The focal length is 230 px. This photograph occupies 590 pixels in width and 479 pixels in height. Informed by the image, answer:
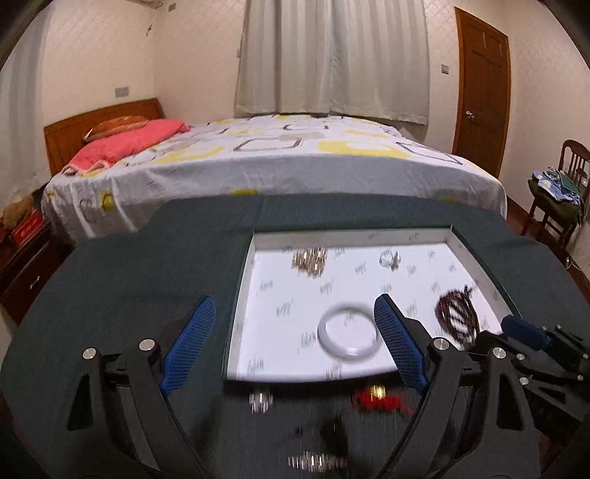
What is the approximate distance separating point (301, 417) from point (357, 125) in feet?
4.554

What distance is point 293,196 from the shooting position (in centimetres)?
53.6

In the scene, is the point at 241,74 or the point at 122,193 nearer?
the point at 122,193

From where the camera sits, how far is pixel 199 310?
3.55 inches

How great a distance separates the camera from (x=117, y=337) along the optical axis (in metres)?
0.194

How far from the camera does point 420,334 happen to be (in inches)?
2.91

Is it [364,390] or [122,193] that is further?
[122,193]

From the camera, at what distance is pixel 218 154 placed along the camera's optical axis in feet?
2.049

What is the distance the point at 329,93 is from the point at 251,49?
0.764 m

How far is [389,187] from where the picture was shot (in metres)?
0.544

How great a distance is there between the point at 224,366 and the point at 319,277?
0.167m

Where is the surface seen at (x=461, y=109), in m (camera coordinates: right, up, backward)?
(1.620, 1.255, -1.494)

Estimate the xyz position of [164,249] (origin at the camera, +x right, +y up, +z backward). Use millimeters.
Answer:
(-222, -19, -342)

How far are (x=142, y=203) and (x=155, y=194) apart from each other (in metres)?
0.065

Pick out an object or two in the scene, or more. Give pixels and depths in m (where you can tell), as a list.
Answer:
- white-lined tray (243,295): 0.247 m
- white bangle (349,331)
- nightstand (26,265)
- wooden door (479,96)
- gold brooch (310,261): 0.302 m
- pearl ring (389,259)

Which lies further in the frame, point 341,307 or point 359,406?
point 341,307

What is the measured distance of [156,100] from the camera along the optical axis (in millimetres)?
1596

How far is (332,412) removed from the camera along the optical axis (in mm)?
149
